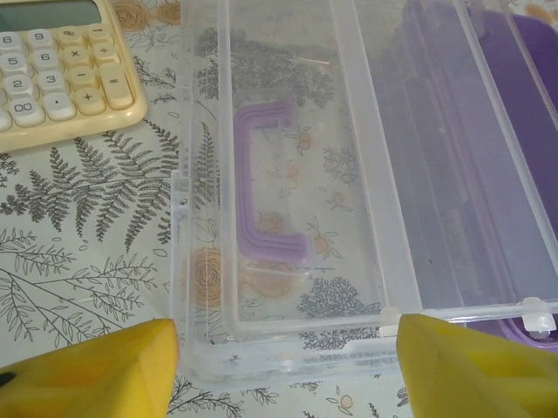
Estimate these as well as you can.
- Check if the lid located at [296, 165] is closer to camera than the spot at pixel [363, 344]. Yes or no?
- No.
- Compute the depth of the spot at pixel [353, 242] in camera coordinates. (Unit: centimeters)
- The spot at pixel [353, 242] is at a depth of 25.3 cm.
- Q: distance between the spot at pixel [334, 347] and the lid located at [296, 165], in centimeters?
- The spot at pixel [334, 347] and the lid located at [296, 165] sit about 13.5 cm from each other.
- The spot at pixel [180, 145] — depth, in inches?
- Seen from the camera, the spot at pixel [180, 145] lies at a depth of 9.9 in.
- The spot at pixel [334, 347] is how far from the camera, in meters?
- Seen from the camera, the spot at pixel [334, 347] lies at a depth of 0.221 m.
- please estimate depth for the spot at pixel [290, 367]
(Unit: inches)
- Measured from the camera, the spot at pixel [290, 367] is 8.3 in away.
